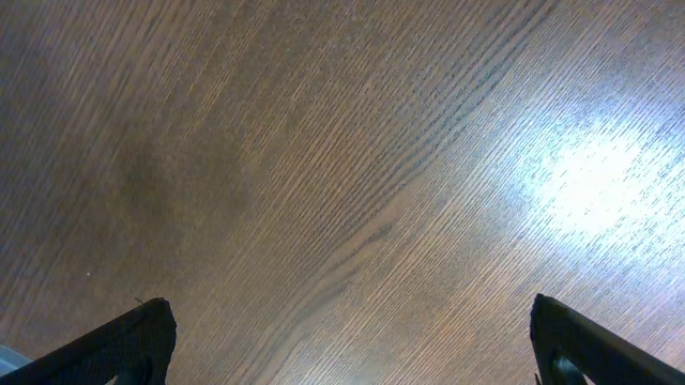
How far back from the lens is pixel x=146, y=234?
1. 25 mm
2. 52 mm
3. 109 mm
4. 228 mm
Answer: 4
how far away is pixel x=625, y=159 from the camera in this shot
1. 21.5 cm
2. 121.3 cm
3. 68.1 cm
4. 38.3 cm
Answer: 1
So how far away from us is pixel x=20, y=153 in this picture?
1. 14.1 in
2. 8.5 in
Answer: 2
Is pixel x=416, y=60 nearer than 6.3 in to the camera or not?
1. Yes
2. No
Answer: 2
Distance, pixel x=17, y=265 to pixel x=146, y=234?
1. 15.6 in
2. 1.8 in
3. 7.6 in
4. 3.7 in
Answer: 4
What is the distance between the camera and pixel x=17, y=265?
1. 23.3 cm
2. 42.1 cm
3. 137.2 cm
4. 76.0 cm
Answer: 1
